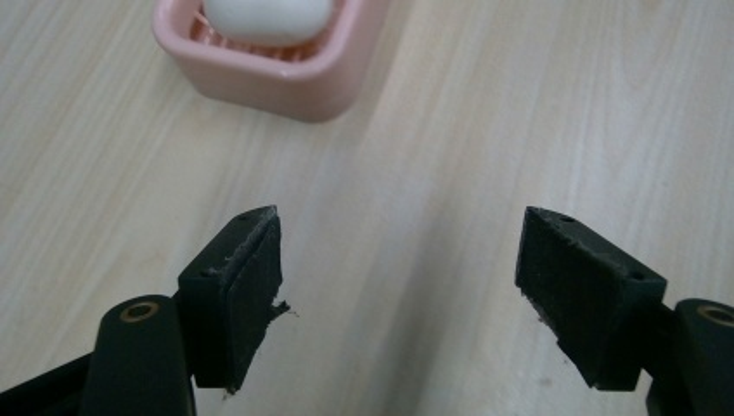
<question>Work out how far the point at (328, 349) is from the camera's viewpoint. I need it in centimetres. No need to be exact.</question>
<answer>15 centimetres</answer>
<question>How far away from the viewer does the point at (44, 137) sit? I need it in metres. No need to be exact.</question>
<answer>0.18 metres</answer>
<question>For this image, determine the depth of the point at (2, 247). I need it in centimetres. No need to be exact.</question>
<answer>17 centimetres</answer>
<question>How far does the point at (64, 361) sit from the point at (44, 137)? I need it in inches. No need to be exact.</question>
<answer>4 inches</answer>
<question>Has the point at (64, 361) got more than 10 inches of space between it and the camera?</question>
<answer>no</answer>
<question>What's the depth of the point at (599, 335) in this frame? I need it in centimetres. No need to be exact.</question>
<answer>7 centimetres</answer>
